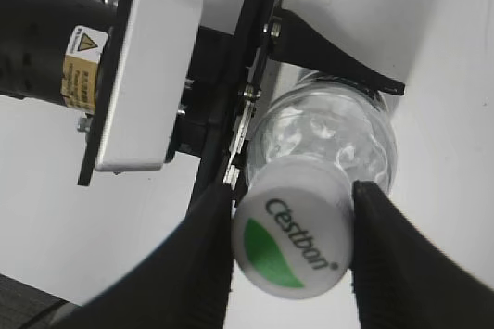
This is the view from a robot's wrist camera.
Fingertips to the single cap, what's the distance (centimetres)? Leave out the unit. 0.7
